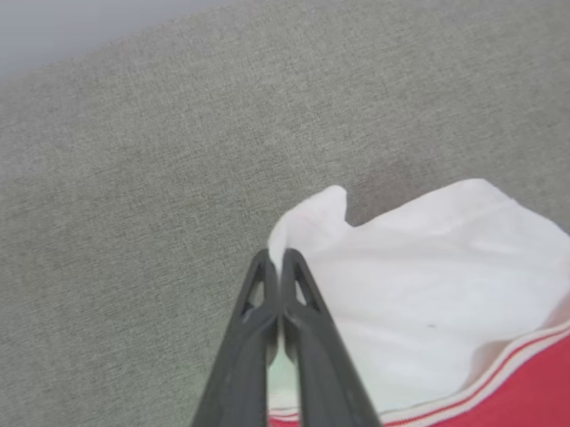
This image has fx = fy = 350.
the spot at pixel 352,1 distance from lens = 8.6 in
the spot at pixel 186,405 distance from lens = 7.2 in
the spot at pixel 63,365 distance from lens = 7.2 in
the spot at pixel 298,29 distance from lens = 8.6 in
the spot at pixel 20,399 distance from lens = 7.1 in
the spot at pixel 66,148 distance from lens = 7.9 in
